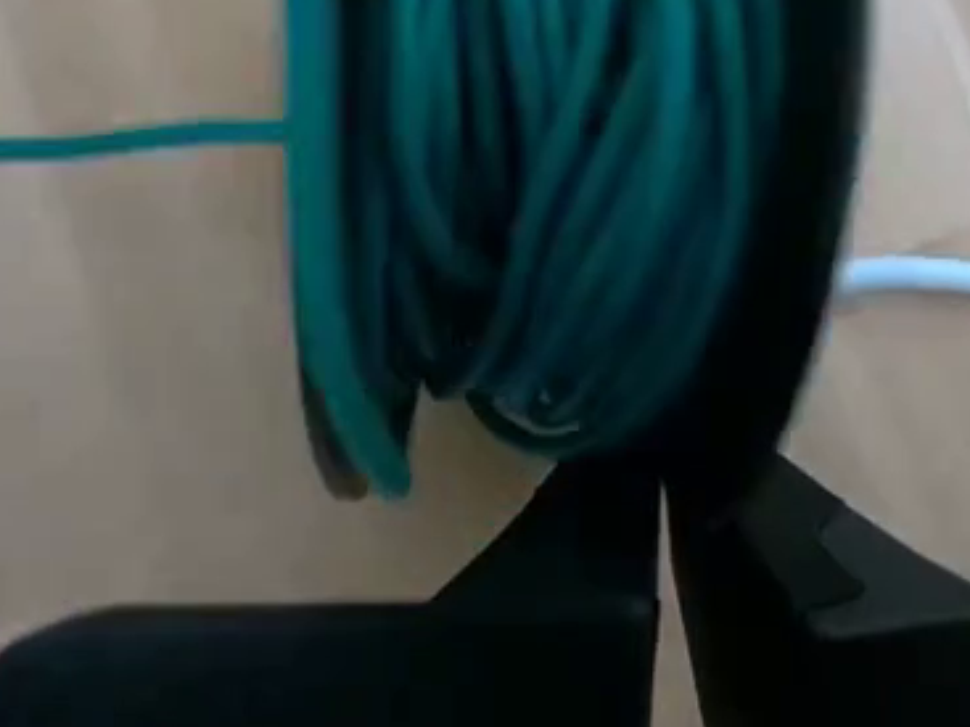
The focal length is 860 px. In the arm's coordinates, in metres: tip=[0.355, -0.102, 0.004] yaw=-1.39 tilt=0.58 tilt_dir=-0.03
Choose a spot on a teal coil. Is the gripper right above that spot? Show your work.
Teal coil: pixel (522, 178)
Where the gripper would land: (665, 422)
Error right in the image ~ -0.021 m
Error up in the image ~ 0.019 m
Image right, in the arm's axes = (cos(yaw), sin(yaw)) = (cos(-1.39), sin(-1.39)) = (0.180, -0.984)
Image up, in the arm's axes = (-sin(yaw), cos(yaw)) = (0.984, 0.180)
Move = error right * image right + error up * image up = -0.021 * (0.180, -0.984) + 0.019 * (0.984, 0.180) = (0.015, 0.024) m
New position = tip + move = (0.355, -0.102) + (0.015, 0.024) = (0.370, -0.078) m
Length of the move = sqrt(0.015**2 + 0.024**2) = 0.028 m
Lined up (within 0.02 m)? 0.028 >= 0.02, so no
